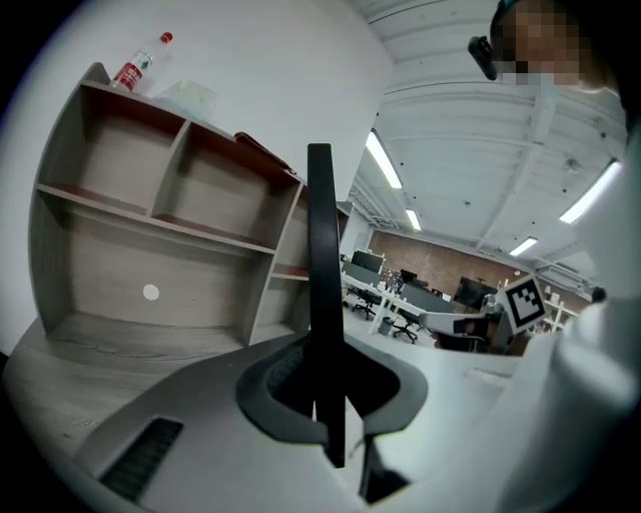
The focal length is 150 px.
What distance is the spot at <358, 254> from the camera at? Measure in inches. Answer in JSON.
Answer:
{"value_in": 117.7}
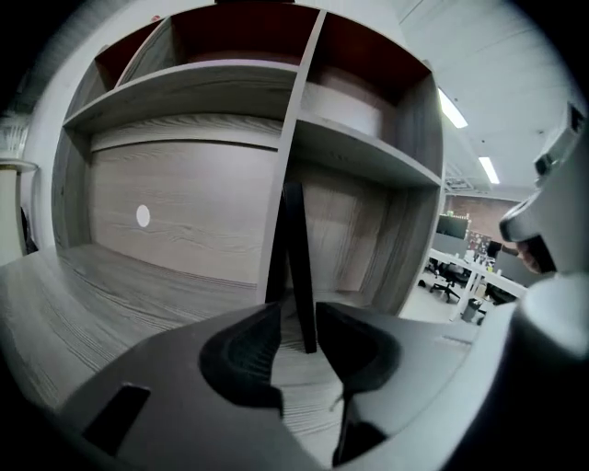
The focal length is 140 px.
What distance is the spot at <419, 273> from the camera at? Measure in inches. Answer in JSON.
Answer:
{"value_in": 7.6}
